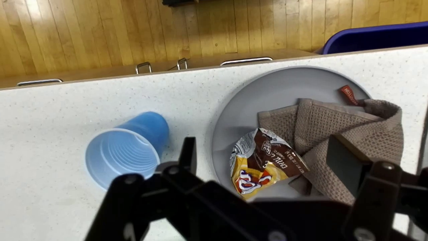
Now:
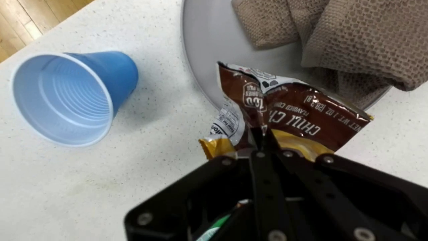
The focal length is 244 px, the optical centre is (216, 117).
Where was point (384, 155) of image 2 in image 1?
out of view
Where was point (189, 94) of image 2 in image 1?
[200, 162]
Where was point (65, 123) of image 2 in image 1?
[108, 168]
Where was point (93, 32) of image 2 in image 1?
[145, 94]
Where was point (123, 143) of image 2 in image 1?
hidden
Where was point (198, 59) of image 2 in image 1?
[218, 143]
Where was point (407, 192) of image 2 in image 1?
on the gripper
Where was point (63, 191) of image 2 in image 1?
[53, 200]
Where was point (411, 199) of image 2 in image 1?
on the gripper
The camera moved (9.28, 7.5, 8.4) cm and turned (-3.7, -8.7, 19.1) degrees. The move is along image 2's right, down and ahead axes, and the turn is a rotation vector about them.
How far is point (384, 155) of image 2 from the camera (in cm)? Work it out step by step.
Same point in image 1: out of view, so can't triangulate
Depth ~ 34.3 cm
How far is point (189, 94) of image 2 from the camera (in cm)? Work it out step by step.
Same point in image 1: (200, 162)
Lens distortion: small
With the camera's turn undone = (200, 162) rotated by (3.7, 8.7, -19.1) degrees = (249, 143)
Shift in x = 249 - 189 = 60 px
Pixels from centre = 249 - 216 = 33 px
Depth = (focal length * move right - pixels from centre * move ahead) / shift = (244 * 9.28 - 33 * 8.4) / 60 = (2264.32 - 277.2) / 60 = 1987.12 / 60 = 33.1 cm
